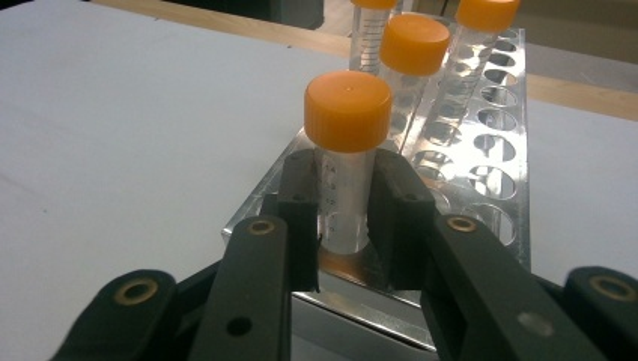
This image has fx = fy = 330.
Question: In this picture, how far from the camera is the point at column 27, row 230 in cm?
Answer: 20.0cm

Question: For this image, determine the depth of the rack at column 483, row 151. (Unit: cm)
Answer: 14.5cm

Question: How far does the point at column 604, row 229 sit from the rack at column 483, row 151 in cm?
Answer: 13.4cm

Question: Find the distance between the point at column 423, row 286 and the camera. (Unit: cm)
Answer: 7.9cm

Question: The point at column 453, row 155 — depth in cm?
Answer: 14.3cm

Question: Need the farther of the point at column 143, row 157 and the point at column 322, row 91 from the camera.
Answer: the point at column 143, row 157

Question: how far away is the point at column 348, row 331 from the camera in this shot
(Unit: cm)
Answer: 12.8cm

